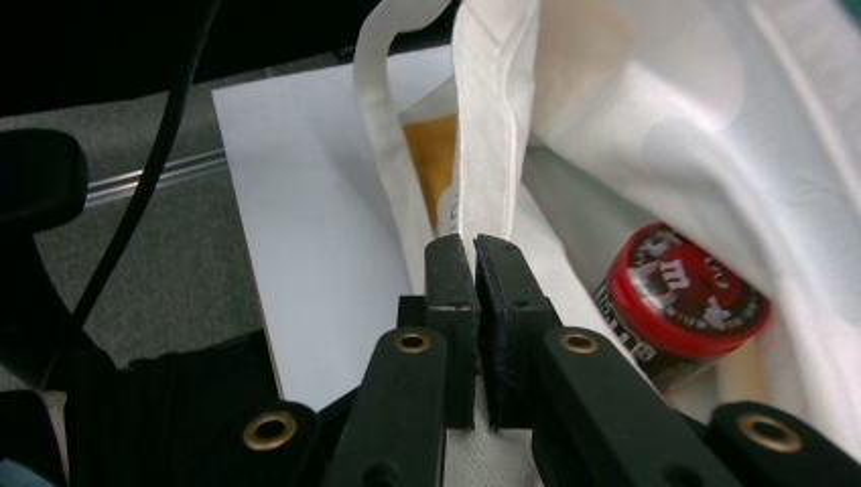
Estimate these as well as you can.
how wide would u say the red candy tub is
about 5.5 cm
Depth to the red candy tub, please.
about 18.7 cm
